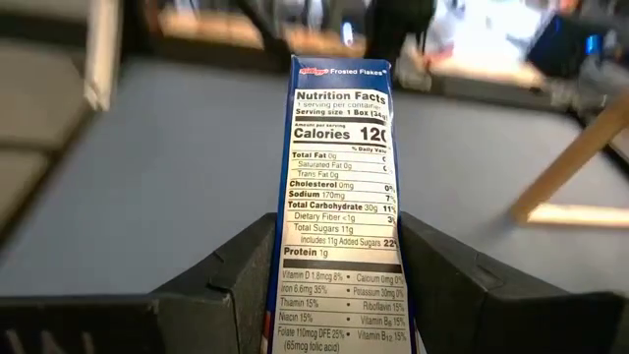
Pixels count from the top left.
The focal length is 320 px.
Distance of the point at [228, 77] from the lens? approx. 435 millimetres
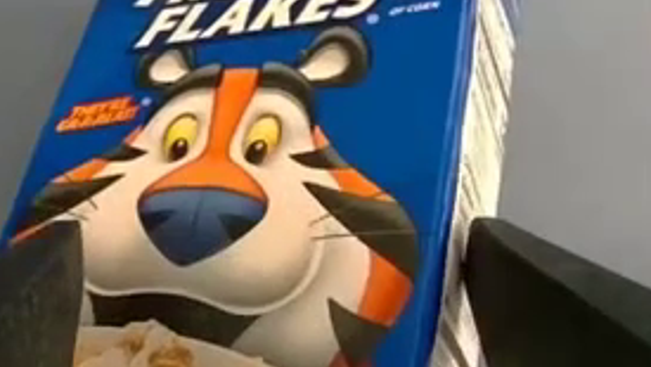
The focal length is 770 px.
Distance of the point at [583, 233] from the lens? approx. 210 millimetres
